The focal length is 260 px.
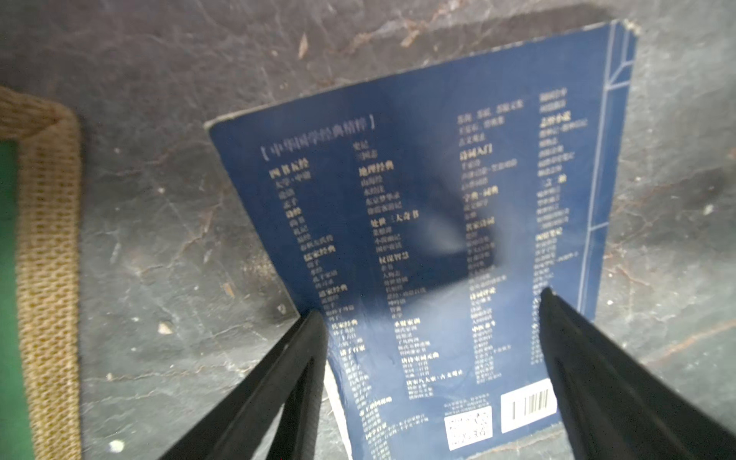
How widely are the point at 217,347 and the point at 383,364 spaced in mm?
64

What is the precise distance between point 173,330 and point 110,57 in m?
0.079

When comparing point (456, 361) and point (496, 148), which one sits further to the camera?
point (456, 361)

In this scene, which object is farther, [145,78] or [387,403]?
[387,403]

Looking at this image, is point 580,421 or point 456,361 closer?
point 580,421

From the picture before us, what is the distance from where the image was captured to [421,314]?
99 millimetres

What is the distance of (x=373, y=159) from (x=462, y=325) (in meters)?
0.073

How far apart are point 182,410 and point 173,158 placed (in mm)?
87

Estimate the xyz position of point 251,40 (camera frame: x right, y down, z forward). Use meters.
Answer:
(-0.034, -0.050, 0.075)

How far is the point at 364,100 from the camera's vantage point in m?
0.073

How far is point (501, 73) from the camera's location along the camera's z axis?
77 mm

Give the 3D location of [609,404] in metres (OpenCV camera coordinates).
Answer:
(0.060, 0.042, 0.063)

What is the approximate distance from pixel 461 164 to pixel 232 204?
0.075 meters

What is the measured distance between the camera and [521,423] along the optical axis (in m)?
0.134

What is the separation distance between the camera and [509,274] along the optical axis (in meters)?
0.101

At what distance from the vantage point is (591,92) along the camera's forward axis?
0.083 meters

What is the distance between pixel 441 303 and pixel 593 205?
0.220 ft

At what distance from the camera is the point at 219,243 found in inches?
3.41

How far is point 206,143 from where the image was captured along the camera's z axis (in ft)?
0.257

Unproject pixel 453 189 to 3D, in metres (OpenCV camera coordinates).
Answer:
(0.028, -0.010, 0.084)

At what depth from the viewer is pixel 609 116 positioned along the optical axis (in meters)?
0.087
